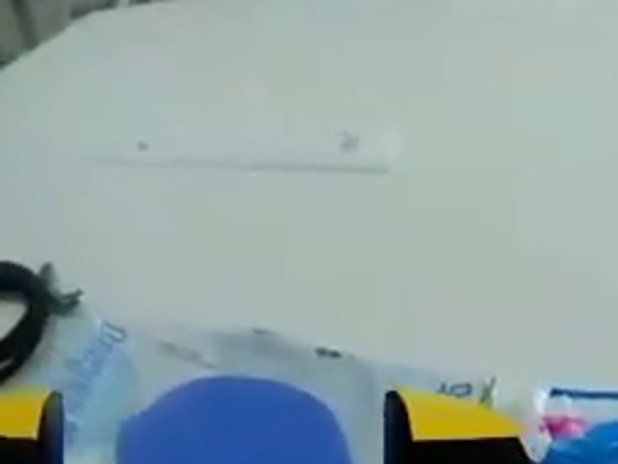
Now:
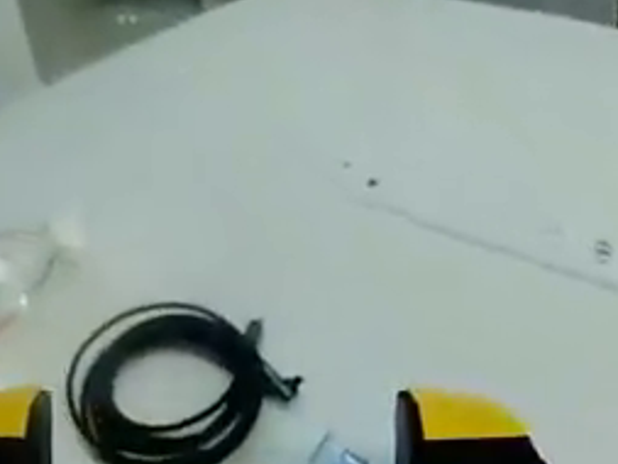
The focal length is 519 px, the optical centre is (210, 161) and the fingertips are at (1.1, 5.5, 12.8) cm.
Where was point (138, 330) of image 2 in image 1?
out of view
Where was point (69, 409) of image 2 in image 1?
out of view
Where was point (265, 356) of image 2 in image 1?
[54, 284]
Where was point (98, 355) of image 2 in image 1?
out of view
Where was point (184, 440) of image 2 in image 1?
out of view
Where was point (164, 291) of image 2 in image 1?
out of view
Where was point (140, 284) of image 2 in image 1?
out of view
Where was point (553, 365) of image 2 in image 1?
[299, 238]
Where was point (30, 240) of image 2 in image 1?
out of view
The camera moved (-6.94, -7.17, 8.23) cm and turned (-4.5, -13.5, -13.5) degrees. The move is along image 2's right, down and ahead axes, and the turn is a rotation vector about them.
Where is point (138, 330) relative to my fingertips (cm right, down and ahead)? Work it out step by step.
In image 1: out of view, so can't triangulate
Depth ≈ 30.1 cm
Right of the camera ≈ -4.4 cm
Down from the camera ≈ 10.3 cm
Offset = (right, down, depth) − fingertips = (-4.4, 10.3, 30.1) − (1.1, 5.5, 12.8) = (-5.5, 4.8, 17.3) cm
Between the fingers? no
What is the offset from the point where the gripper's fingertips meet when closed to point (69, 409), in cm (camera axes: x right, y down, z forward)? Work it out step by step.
In image 1: out of view, so can't triangulate
Depth ≈ 26.5 cm
Right of the camera ≈ -8.1 cm
Down from the camera ≈ 14.2 cm
Offset = (right, down, depth) − fingertips = (-8.1, 14.2, 26.5) − (1.1, 5.5, 12.8) = (-9.2, 8.7, 13.7) cm
Between the fingers? no
